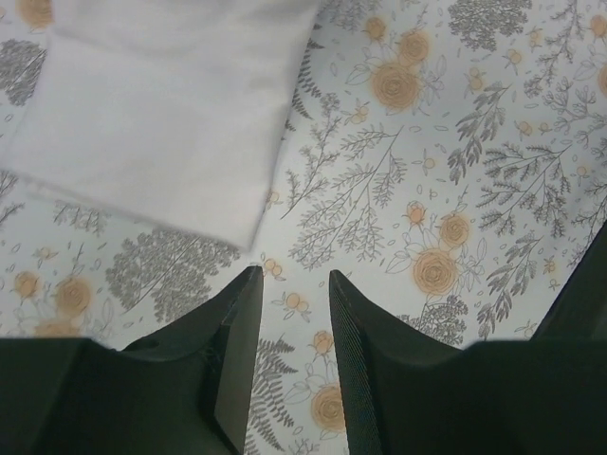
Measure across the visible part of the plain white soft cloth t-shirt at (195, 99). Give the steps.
Real size: about 20.9 cm
Opposite edges: (46, 56), (282, 125)
Apparent size = sqrt((282 - 46)^2 + (125 - 56)^2) = 246 px
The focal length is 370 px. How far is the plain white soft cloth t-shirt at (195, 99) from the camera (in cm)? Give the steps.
Distance from the camera = focal length * real size / apparent size = 370 * 20.9 / 246 = 31.4 cm
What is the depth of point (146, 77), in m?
0.319
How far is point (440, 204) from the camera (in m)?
0.333
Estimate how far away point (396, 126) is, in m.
0.334
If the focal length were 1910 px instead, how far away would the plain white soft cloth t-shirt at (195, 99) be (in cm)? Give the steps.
Distance from the camera = focal length * real size / apparent size = 1910 * 20.9 / 246 = 162.3 cm
